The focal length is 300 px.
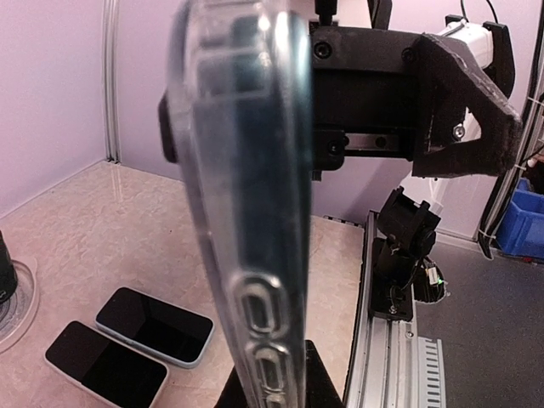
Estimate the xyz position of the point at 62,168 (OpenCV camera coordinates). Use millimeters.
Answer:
(-540, -92, 638)

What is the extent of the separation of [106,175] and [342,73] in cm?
71.2

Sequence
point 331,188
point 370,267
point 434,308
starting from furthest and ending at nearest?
point 331,188, point 370,267, point 434,308

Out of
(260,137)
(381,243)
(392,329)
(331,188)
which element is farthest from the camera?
(331,188)

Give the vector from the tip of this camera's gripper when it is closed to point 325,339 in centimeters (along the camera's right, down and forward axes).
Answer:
(6.8, 12.4, 26.5)

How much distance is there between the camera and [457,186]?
1.860ft

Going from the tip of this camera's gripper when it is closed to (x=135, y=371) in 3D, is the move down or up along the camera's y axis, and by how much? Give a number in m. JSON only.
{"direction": "down", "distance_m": 0.132}

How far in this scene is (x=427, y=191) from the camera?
1.226 ft

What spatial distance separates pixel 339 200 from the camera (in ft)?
2.237

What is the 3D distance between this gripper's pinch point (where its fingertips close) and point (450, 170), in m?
0.094

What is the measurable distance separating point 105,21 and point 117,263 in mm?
636

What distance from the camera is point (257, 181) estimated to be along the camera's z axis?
0.135 feet

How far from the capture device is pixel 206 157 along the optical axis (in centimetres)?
4.1

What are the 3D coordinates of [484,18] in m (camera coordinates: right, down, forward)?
(0.403, -0.355, 0.395)

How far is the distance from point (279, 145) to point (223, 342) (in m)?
0.354

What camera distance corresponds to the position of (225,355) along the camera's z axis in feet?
1.059

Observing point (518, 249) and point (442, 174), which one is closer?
point (442, 174)

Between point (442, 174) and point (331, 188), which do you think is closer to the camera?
point (442, 174)

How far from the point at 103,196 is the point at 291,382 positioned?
65.5 centimetres

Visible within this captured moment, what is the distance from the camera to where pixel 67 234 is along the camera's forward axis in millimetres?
464

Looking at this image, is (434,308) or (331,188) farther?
(331,188)

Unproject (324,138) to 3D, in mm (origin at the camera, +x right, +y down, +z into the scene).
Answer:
(23, -30, 133)

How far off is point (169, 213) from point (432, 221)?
0.465m

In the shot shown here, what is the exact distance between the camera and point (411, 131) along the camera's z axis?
0.133 metres

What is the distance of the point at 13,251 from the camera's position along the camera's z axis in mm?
392

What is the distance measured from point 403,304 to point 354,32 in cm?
40.5

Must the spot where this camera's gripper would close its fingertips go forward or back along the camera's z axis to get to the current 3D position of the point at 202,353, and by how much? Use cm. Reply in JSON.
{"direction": "forward", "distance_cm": 21.9}
